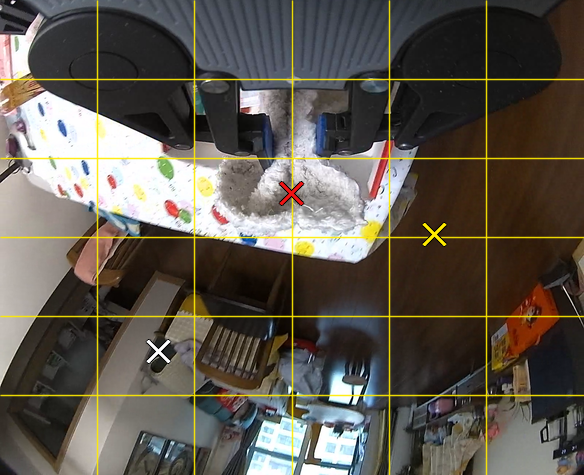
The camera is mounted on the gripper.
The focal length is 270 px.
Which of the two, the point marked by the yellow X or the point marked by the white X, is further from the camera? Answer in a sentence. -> Given the point marked by the yellow X and the point marked by the white X, the farther one from the lens is the point marked by the white X.
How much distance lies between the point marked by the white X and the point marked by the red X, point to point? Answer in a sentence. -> The distance from the point marked by the white X to the point marked by the red X is 2.09 meters.
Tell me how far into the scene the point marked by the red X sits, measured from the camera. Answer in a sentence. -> The camera sees the point marked by the red X at a depth of 0.12 meters.
